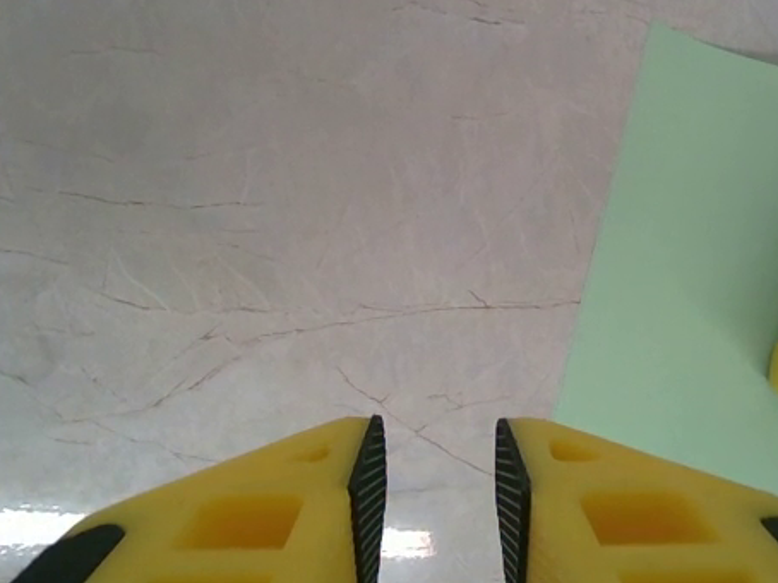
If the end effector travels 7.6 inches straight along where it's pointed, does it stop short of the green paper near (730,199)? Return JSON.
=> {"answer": false}
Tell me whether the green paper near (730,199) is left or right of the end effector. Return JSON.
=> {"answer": "right"}
